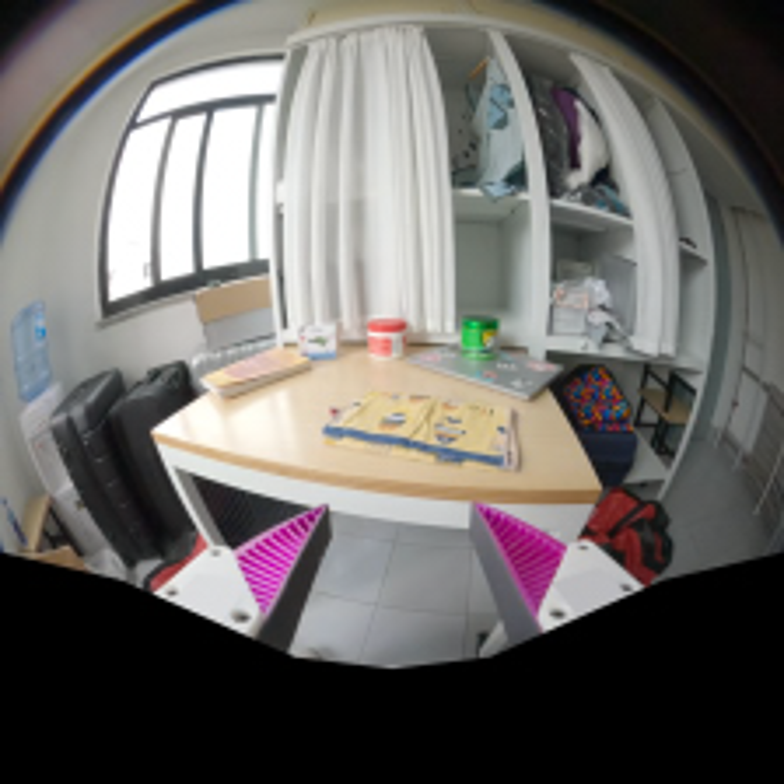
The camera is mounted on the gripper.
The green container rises 10 cm from the table.
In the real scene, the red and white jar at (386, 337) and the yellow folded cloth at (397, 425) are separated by 34 cm, point to point.
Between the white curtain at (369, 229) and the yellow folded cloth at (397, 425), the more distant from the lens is the white curtain.
